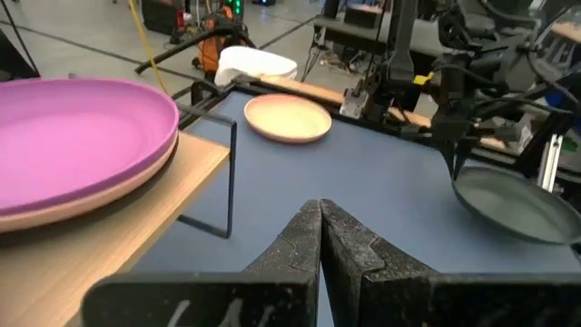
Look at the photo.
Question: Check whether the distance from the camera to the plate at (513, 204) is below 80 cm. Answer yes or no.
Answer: yes

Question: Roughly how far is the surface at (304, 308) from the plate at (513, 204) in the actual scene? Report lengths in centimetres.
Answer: I'd say 62.9 cm.

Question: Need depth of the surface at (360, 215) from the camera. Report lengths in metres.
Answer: Its depth is about 0.472 m.

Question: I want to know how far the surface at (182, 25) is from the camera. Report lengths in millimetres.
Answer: 3646 mm.

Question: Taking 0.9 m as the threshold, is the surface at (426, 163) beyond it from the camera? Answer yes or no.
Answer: no

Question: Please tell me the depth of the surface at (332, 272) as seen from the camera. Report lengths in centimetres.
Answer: The surface at (332, 272) sits about 8.3 cm away.

